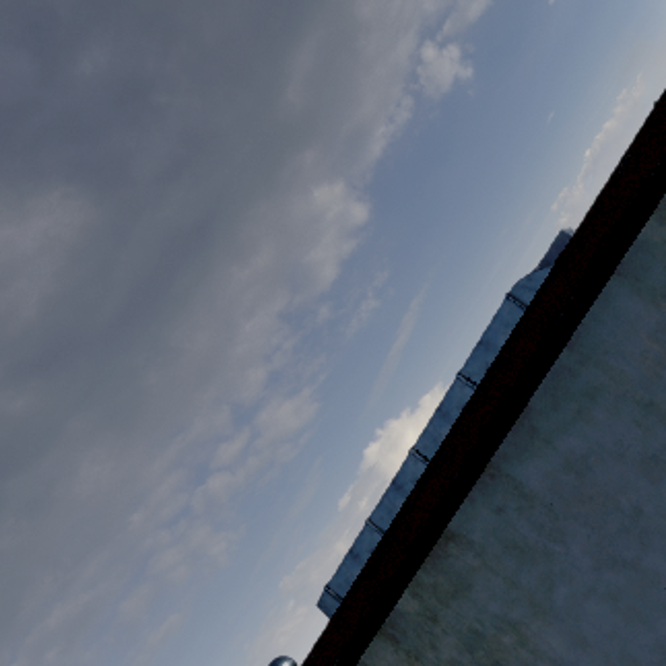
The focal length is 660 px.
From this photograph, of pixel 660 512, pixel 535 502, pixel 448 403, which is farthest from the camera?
pixel 448 403

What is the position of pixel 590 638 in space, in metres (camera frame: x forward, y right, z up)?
(3.50, 1.38, -1.57)

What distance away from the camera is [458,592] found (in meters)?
3.83

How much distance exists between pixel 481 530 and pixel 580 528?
54cm

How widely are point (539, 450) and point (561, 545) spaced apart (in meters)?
0.51

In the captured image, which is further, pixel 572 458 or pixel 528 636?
pixel 528 636

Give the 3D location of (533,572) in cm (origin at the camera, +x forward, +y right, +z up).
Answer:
(359, 110, -125)

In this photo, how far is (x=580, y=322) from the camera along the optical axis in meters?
3.18

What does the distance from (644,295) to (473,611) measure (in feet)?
6.53

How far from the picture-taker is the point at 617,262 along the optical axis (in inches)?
120

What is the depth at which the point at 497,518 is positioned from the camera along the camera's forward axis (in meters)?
3.64

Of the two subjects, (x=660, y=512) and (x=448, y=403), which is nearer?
(x=660, y=512)

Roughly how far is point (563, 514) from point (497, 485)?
37 cm

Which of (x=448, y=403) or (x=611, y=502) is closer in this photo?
(x=611, y=502)

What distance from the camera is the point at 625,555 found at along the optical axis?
3.34 meters

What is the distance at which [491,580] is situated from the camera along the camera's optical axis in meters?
3.72

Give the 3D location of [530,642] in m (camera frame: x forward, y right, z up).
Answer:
(3.67, 1.10, -1.63)

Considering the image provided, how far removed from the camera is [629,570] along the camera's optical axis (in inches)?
132

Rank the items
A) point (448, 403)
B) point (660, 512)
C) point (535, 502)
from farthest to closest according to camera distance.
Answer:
1. point (448, 403)
2. point (535, 502)
3. point (660, 512)

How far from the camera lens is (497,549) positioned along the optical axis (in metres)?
3.67

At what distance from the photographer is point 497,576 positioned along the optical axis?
3695mm

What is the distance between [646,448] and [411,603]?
5.38ft

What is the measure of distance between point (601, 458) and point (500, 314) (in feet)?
10.9
